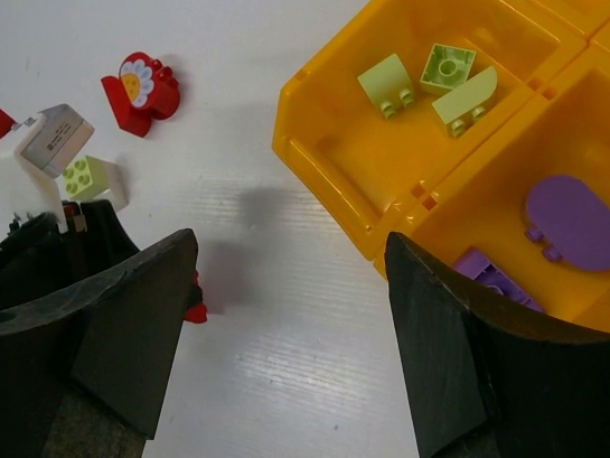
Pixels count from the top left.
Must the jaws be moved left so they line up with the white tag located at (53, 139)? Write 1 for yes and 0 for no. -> 1
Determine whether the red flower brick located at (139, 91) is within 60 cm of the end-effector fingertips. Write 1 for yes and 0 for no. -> 1
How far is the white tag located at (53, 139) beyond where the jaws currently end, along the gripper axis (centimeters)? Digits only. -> 9.4
